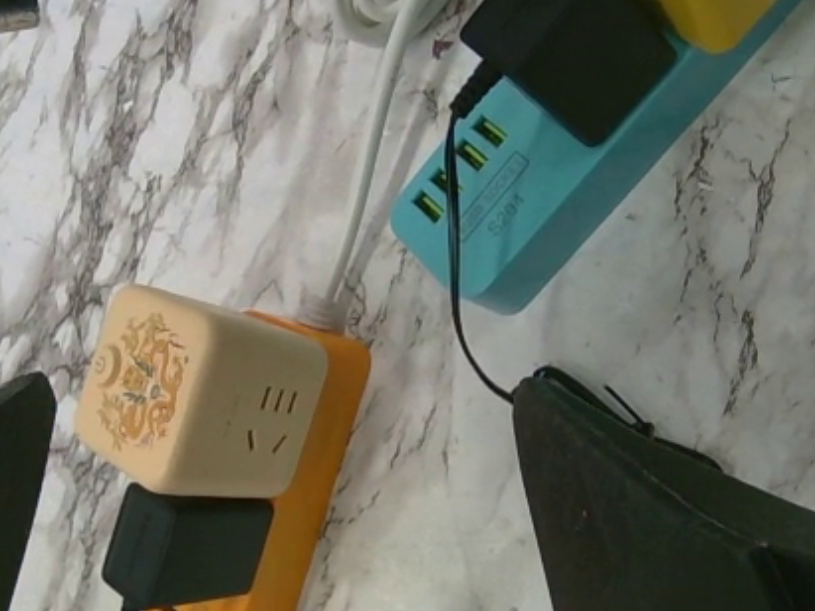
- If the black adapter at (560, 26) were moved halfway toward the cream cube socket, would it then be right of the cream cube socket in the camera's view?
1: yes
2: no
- 1
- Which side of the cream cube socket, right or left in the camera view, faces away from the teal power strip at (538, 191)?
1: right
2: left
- 2
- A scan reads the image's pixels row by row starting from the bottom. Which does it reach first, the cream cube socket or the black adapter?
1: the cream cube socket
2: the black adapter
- 1
